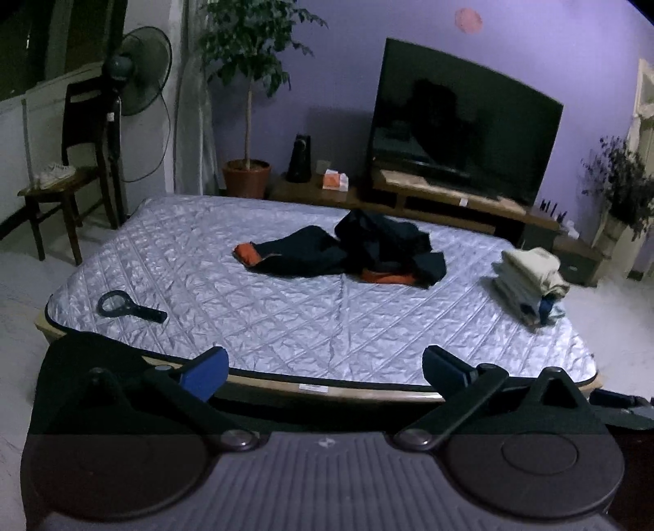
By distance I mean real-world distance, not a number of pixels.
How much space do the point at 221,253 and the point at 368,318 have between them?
0.374 metres

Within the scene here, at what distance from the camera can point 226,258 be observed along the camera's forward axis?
68.8cm

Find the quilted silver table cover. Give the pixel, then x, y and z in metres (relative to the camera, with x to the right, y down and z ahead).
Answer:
(245, 294), at (-0.156, 0.029, 0.597)

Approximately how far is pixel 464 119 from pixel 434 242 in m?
0.881

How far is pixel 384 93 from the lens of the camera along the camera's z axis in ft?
4.037

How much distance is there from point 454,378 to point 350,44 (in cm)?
175.8

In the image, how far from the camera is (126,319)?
489mm

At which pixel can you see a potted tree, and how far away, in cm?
[247, 181], 135.8 cm

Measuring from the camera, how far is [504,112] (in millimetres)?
1230

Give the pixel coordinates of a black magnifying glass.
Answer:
[127, 307]

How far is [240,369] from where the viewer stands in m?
0.451

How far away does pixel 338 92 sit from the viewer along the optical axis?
145.6cm

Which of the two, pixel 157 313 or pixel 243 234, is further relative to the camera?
pixel 243 234

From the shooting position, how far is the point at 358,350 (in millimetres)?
514

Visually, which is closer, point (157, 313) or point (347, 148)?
point (157, 313)

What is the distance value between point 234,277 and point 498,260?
2.558ft

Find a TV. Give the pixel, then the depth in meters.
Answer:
(462, 123), 1.299 meters

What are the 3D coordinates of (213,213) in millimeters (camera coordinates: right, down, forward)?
(-336, -202, 875)

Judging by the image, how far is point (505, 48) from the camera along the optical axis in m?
1.194

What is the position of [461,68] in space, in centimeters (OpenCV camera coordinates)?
(65.7, -101.9, 111.2)

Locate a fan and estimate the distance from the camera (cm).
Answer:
(139,74), 92.3 cm

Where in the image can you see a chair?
(63,184)
